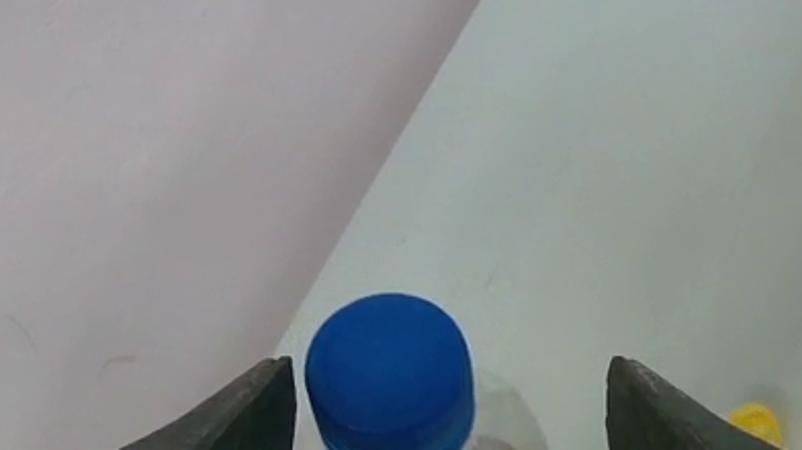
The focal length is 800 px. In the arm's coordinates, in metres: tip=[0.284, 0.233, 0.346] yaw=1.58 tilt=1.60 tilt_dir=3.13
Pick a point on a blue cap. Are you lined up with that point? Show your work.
Blue cap: pixel (389, 369)
Spot straight below the gripper: (448, 377)
Offset right in the picture ≈ -0.005 m
Offset up in the picture ≈ -0.002 m
Picture right, in the arm's axes = (cos(yaw), sin(yaw)) = (cos(1.58), sin(1.58)) = (-0.009, 1.000)
Picture up, in the arm's axes = (-sin(yaw), cos(yaw)) = (-1.000, -0.009)
Move = offset right · picture right + offset up · picture up = -0.005 · (-0.009, 1.000) + (-0.002) · (-1.000, -0.009) = (0.002, -0.005) m
Target = tip + move = (0.284, 0.233) + (0.002, -0.005) = (0.286, 0.228) m
Distance to move = √(0.002² + (-0.005)²) = 0.005 m
Lined up (within 0.02 m)? 0.005 < 0.02, so yes
